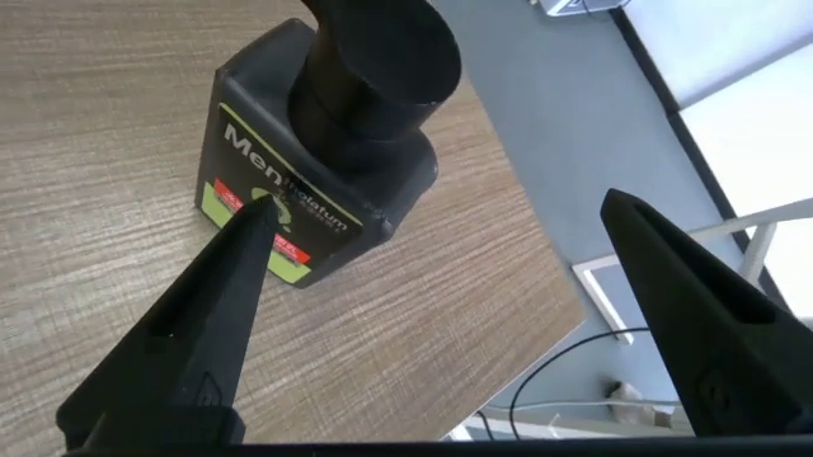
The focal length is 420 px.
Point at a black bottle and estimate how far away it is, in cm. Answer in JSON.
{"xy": [328, 94], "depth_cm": 9.0}
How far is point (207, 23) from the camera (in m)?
0.215
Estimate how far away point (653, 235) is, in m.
0.094
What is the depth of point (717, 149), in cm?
253.9
